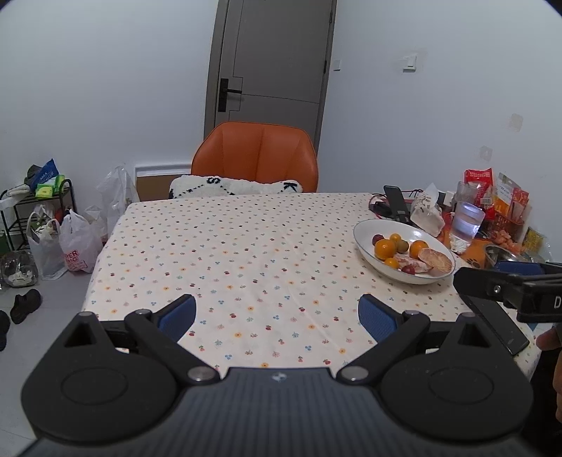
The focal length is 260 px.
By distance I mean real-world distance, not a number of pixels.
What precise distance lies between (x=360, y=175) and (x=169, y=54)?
4.846 feet

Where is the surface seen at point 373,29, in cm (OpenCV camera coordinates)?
(58.1, -126.8, 115.7)

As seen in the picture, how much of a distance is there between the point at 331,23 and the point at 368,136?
41.06 inches

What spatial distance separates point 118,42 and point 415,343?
6.412 feet

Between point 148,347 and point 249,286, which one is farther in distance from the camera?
point 249,286

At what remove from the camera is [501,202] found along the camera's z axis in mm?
672

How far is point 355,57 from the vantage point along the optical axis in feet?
4.514

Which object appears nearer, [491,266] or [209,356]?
[209,356]

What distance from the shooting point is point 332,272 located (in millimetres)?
405

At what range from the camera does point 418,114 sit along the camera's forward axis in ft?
3.450

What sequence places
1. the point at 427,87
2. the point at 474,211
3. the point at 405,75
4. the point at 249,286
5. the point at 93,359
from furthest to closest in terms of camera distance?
the point at 405,75 → the point at 427,87 → the point at 474,211 → the point at 249,286 → the point at 93,359

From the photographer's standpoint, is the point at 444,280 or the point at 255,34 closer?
the point at 444,280

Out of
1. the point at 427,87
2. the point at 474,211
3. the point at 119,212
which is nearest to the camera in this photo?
the point at 474,211

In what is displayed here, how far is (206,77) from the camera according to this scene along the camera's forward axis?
145.1 centimetres

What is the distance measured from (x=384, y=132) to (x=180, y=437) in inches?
60.06

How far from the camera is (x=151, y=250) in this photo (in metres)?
0.397

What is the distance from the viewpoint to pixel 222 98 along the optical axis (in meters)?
1.555

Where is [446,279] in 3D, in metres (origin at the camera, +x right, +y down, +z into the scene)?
(0.315, 0.084, 0.413)

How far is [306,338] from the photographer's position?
283mm

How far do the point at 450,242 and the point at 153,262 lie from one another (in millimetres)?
609

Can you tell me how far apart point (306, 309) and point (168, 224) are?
32.2 centimetres

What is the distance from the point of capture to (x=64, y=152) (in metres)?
1.276

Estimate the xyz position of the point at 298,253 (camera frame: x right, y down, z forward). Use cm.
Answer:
(3.3, 3.1, 44.5)
